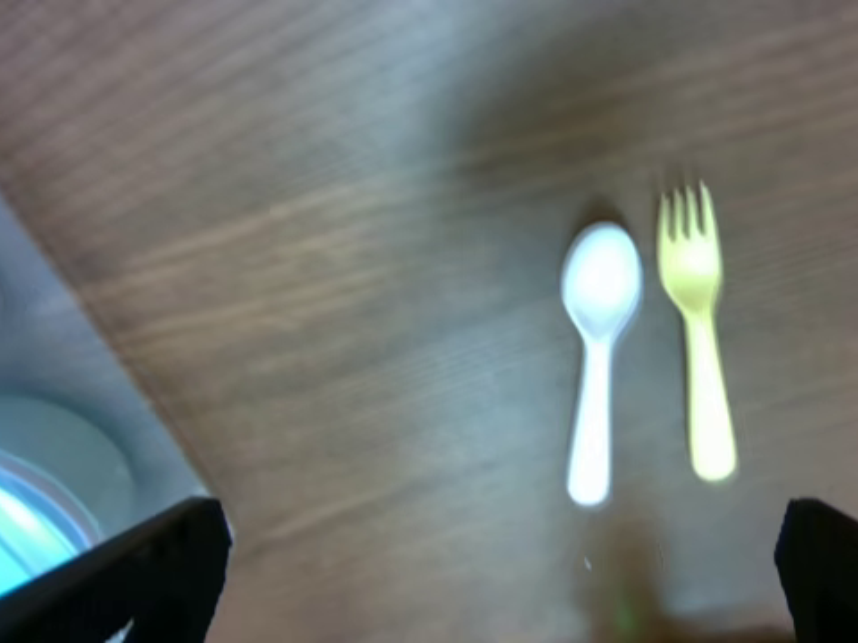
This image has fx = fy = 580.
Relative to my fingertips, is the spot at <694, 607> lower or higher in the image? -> In the image, the spot at <694, 607> appears lower than the fingertips.
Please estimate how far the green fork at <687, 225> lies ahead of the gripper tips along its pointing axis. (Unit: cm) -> Looks like 16.4 centimetres.
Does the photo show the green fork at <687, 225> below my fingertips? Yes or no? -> No.
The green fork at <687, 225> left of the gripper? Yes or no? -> no
